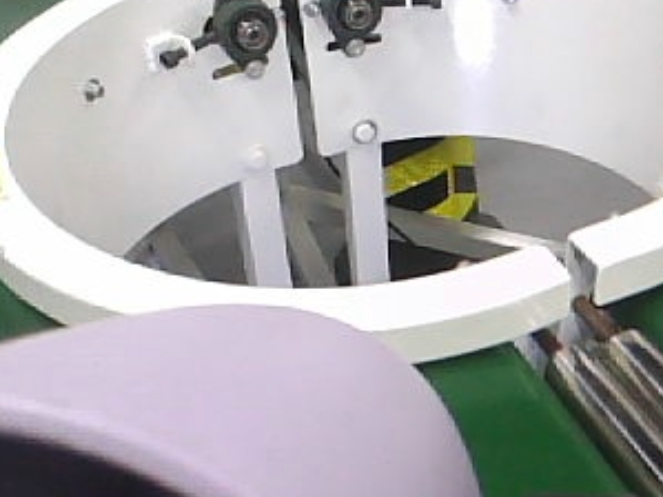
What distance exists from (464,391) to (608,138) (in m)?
0.532

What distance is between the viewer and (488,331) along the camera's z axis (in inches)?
25.19

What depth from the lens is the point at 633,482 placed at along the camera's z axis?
1.869 feet

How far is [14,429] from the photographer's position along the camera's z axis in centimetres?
8.7

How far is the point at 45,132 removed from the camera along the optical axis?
2.932ft

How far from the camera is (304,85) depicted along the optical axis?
3.702 feet

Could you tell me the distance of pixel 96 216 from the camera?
940 millimetres

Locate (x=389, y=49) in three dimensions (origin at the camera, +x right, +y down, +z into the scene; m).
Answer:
(0.059, -0.202, 1.121)

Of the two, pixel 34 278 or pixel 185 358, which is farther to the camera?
pixel 34 278

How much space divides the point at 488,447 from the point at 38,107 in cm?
48.3

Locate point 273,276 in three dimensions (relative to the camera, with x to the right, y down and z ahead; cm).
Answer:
(-5.9, 2.9, 115.1)

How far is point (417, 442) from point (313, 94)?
103.0 cm

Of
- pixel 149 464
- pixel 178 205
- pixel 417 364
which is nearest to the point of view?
pixel 149 464

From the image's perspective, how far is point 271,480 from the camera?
0.089 metres

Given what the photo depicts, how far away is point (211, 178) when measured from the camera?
44.14 inches

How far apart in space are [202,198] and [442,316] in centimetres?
58.4

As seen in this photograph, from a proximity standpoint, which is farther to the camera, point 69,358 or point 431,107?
point 431,107

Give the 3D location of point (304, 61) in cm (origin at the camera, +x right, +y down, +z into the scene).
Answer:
(-2.5, -18.6, 110.9)

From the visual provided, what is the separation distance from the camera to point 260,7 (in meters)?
1.040

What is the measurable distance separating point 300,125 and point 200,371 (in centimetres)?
105.9

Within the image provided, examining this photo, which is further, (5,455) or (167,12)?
(167,12)

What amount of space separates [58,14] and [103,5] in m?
0.038

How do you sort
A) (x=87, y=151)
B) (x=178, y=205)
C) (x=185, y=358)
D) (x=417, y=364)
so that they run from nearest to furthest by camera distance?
(x=185, y=358)
(x=417, y=364)
(x=87, y=151)
(x=178, y=205)
